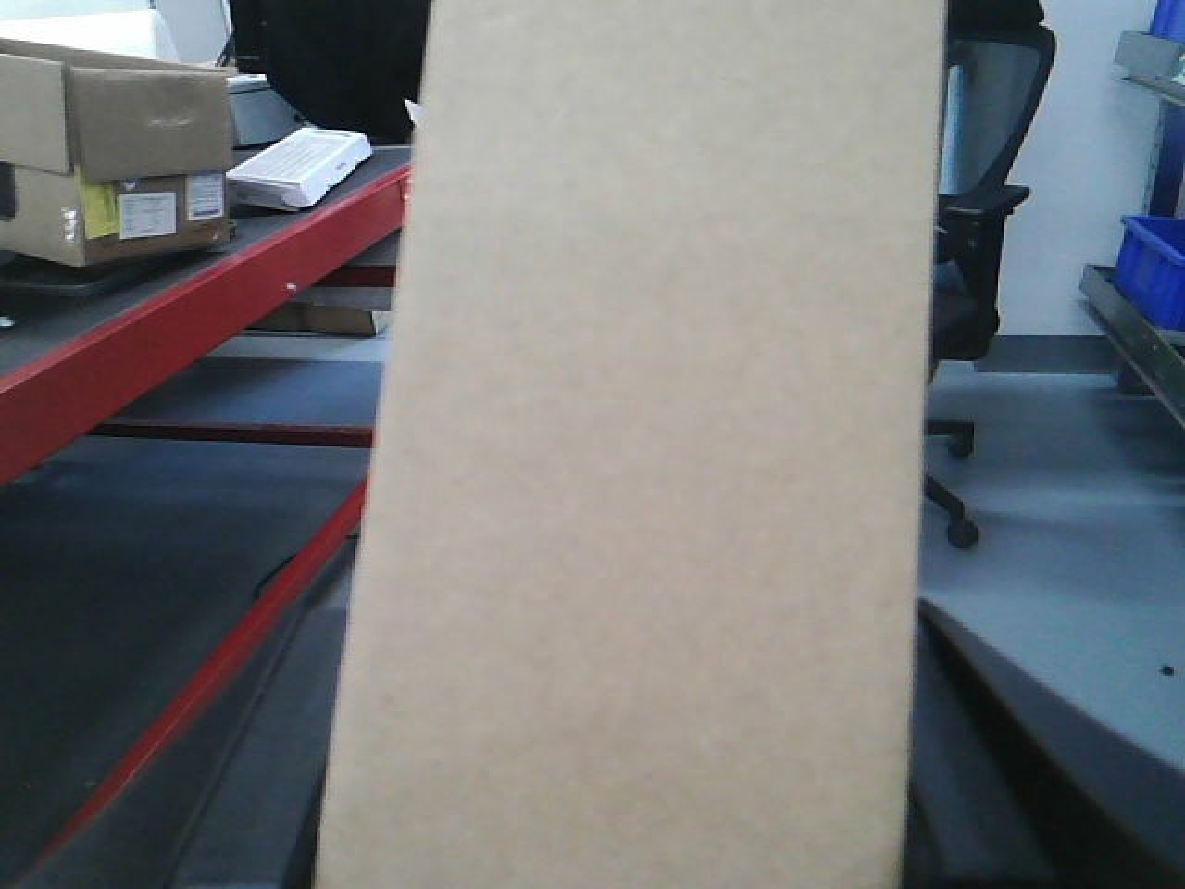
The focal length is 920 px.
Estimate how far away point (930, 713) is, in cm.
8.5
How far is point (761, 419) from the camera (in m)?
0.08
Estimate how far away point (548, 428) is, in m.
0.08
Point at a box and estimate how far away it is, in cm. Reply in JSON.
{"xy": [650, 425], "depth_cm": 7.9}
